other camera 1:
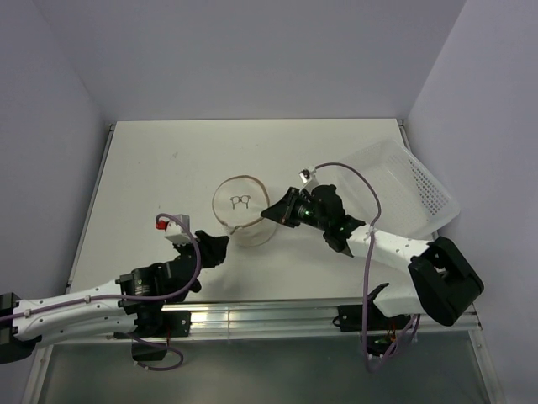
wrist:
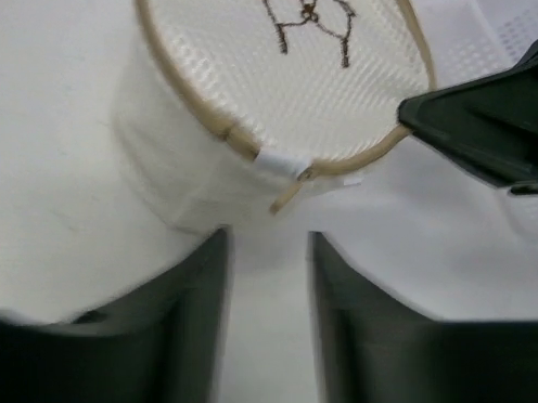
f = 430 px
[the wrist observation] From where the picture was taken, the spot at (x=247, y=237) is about 32.7 cm away.
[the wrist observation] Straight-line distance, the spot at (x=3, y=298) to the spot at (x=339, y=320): 22.9 cm.
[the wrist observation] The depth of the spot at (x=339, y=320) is 7.4 cm.
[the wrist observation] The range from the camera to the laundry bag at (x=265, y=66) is 19.3 cm.
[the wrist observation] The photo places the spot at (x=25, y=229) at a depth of 25.2 cm.
